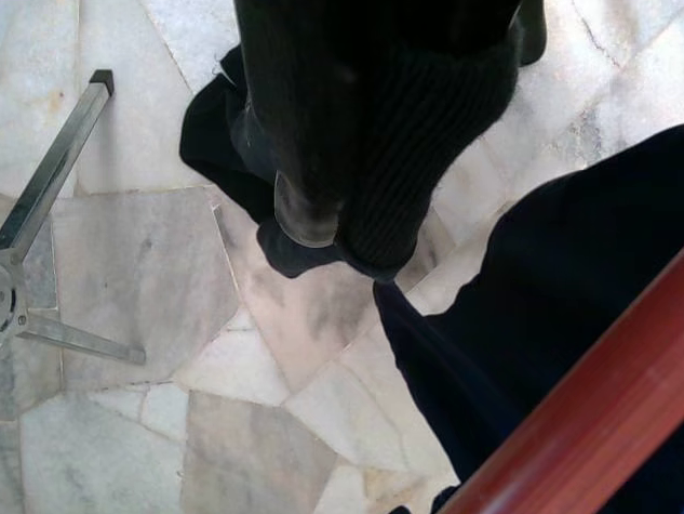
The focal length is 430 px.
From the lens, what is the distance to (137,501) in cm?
71.3

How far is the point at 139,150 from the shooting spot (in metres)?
0.590

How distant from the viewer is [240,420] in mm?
695

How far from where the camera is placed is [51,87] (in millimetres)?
561

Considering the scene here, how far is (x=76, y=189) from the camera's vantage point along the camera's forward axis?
1.960 ft

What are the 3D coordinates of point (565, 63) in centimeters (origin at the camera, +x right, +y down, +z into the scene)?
(31.8, -27.5, 60.9)

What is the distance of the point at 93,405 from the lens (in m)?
0.678

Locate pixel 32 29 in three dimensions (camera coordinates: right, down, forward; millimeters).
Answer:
(-393, -289, 546)

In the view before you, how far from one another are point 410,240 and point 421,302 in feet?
1.962

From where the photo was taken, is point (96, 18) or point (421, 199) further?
point (96, 18)

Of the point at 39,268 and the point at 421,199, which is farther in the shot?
the point at 39,268

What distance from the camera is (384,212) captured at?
2.74 inches

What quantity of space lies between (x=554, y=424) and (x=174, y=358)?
634 mm

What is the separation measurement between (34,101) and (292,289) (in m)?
0.427

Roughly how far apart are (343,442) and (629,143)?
643 mm

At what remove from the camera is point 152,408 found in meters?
0.682
